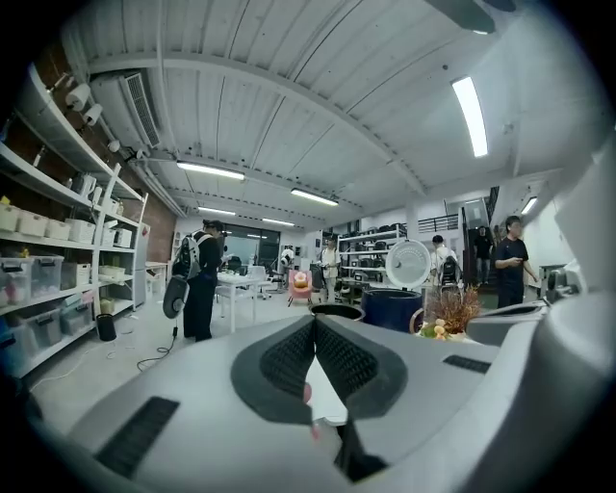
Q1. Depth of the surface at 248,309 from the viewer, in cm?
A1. 275.3 cm

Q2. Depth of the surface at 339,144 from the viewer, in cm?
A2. 196.4 cm

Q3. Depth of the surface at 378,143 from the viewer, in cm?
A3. 169.4 cm

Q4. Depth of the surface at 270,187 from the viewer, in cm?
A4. 337.4 cm

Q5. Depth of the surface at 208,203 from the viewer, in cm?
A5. 412.0 cm

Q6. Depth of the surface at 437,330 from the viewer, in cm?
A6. 33.6 cm

